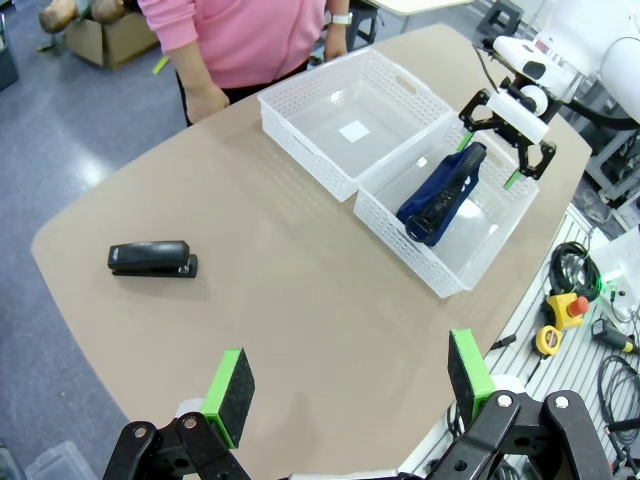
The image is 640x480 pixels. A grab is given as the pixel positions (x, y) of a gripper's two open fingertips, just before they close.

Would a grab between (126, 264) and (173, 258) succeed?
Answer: No

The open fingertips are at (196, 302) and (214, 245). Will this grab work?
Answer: No

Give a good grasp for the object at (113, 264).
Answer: [[149, 287], [157, 236]]

